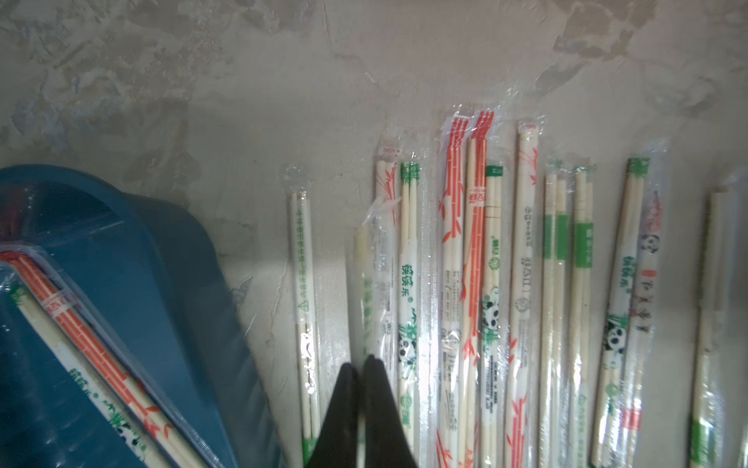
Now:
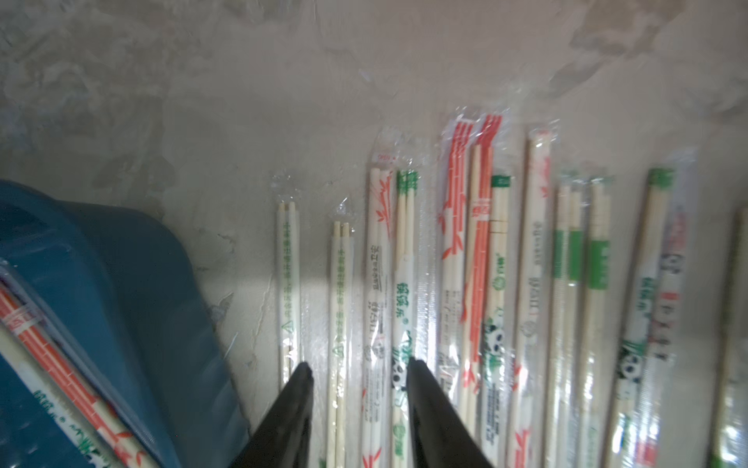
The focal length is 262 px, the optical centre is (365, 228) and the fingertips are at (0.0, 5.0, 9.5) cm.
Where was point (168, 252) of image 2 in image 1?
[195, 239]
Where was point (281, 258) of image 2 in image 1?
[295, 244]
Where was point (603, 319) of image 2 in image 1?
[589, 295]
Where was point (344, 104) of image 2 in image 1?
[353, 104]
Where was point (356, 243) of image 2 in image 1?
[364, 229]
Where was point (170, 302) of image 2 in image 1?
[200, 281]
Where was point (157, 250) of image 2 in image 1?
[187, 235]
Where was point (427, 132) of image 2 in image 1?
[427, 127]
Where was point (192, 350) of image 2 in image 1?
[219, 329]
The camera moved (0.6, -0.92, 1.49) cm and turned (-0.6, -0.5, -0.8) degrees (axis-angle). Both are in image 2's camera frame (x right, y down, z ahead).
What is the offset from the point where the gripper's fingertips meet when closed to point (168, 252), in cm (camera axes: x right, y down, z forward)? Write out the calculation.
Same point in image 1: (195, 239)
Lens distortion: small
With the camera's turn undone = (195, 239) rotated by (0.6, 0.5, 0.8) degrees = (198, 234)
Shift in x = 198 - 168 = 30 px
Pixels from centre = 198 - 365 = -167 px
Depth = (focal length * move right - pixels from centre * move ahead) / shift = (262 * 0.6 - (-167) * 1.49) / 30 = (157.2 - (-248.83)) / 30 = 406.03 / 30 = 13.5 cm
Right of the camera = (x - centre x) * depth / focal length = (168 - 365) * 13.5 / 262 = -10.2 cm
Down from the camera = (y - centre y) * depth / focal length = (252 - 228) * 13.5 / 262 = 1.2 cm
Offset = (right, down, depth) - fingertips = (-10.2, 1.2, 13.5) - (0.0, 5.0, 9.5) = (-10.2, -3.8, 4.0) cm
Between the fingers? no
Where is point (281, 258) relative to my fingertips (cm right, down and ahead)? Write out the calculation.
Same point in image 1: (295, 244)
Lens distortion: small
With the camera's turn undone = (295, 244) rotated by (0.6, 0.5, 0.8) degrees = (297, 240)
Shift in y = 240 - 258 = -18 px
Pixels from centre = 240 - 228 = 12 px
Depth = (focal length * move down - pixels from centre * move ahead) / shift = (262 * (-0.92) - 12 * 1.49) / (-18) = (-241.04 - 17.88) / (-18) = -258.92 / (-18) = 14.4 cm
Right of the camera = (x - centre x) * depth / focal length = (281 - 365) * 14.4 / 262 = -4.6 cm
Down from the camera = (y - centre y) * depth / focal length = (258 - 228) * 14.4 / 262 = 1.6 cm
Offset = (right, down, depth) - fingertips = (-4.6, 1.6, 14.4) - (0.0, 5.0, 9.5) = (-4.6, -3.4, 4.9) cm
Between the fingers? no
